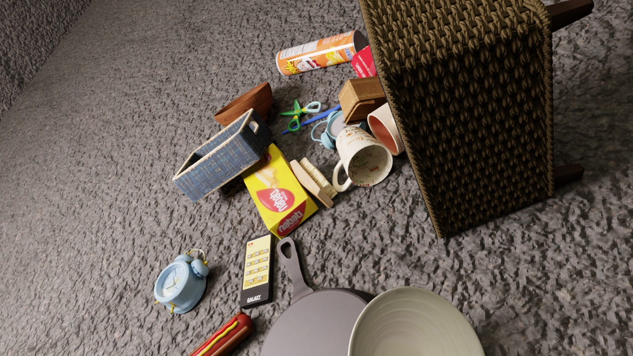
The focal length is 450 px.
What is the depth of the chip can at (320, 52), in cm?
105.5
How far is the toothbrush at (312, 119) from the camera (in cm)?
96.3
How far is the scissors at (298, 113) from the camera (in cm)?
99.7
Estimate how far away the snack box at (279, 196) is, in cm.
86.8
